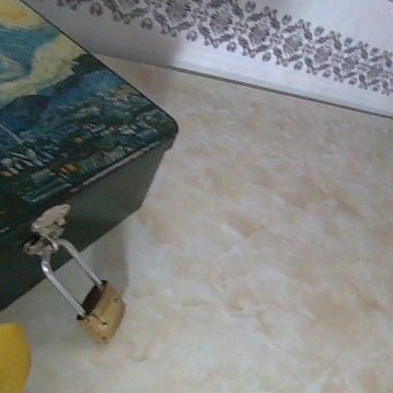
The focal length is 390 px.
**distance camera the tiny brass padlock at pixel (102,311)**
~9.3 in

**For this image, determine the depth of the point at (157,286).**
~11.4 in

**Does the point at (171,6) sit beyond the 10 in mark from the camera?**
Yes

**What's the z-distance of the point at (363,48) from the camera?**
~23.3 in

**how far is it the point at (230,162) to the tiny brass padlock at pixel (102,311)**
~9.2 in

